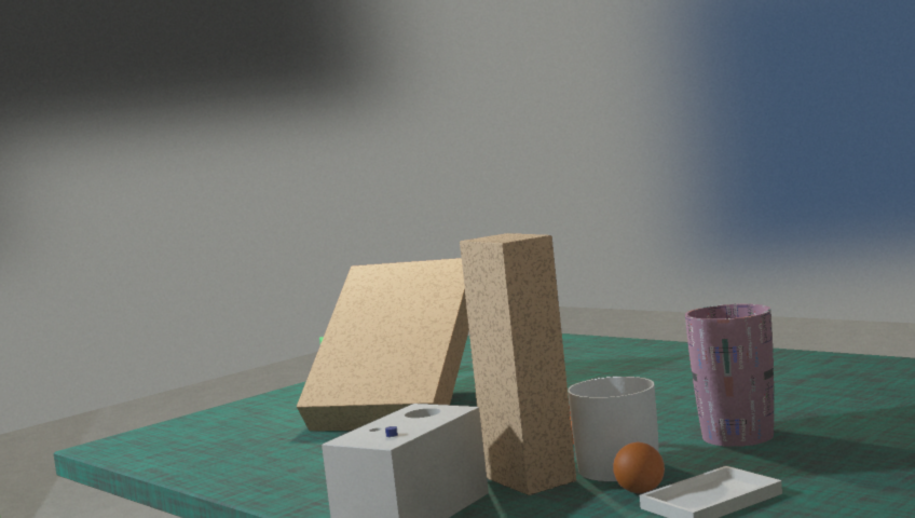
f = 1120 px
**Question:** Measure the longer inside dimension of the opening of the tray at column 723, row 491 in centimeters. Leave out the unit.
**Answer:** 9

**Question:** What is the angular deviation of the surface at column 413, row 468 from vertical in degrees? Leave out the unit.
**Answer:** 0

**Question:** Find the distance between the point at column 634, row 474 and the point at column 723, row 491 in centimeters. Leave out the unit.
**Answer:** 7

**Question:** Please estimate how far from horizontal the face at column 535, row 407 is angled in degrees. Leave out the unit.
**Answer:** 90

